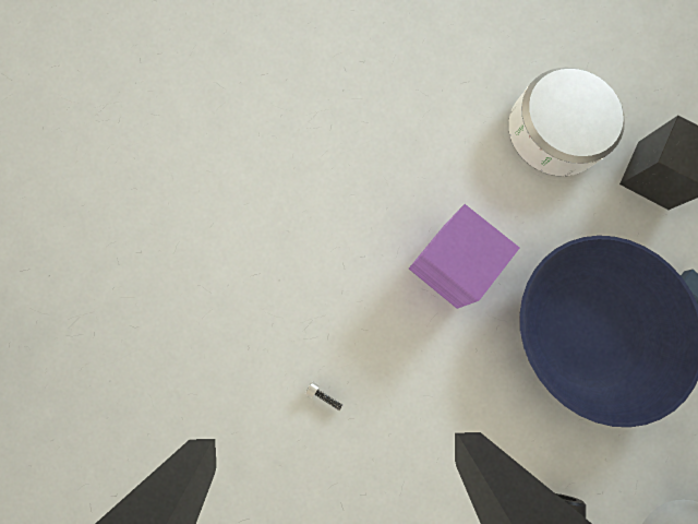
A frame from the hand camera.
(1) How far is the block near <464, 258> from me, looking through this camera (inches)?
Solution: It's roughly 12.9 inches from the lens.
(2) What's the z-distance of the can near <566, 121> from the camera (inches)?
Solution: That's 14.7 inches.
(3) Say the depth of the bowl near <612, 331>. Answer in inches.
Solution: Roughly 14.7 inches.
